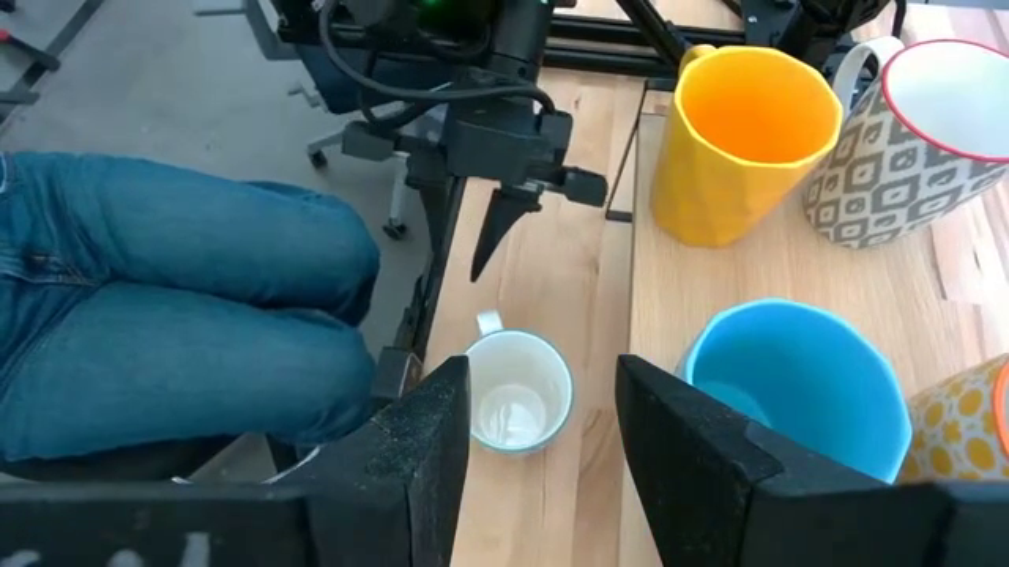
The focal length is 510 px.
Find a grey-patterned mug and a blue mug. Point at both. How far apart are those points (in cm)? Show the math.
Grey-patterned mug: pixel (919, 156), depth ≈ 25.5 cm
Blue mug: pixel (779, 361), depth ≈ 26.3 cm
Gap in the image plane ≈ 12.5 cm
Depth gap = 26.3 − 25.5 = 0.8 cm
Total distance = √(gap in the image plane² + depth gap²) = √(12.5² + 0.8²) = 12.5 cm
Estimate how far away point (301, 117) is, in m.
1.621
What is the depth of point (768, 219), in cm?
34.8
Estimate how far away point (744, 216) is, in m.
0.299
